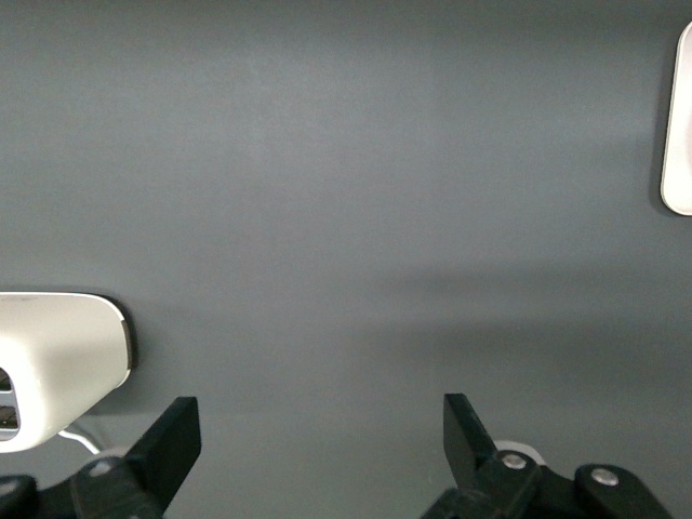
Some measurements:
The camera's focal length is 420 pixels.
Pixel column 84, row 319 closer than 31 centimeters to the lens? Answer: Nope.
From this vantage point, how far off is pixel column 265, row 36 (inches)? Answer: 18.9 inches.
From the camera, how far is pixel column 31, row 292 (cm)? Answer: 56.3 centimeters.
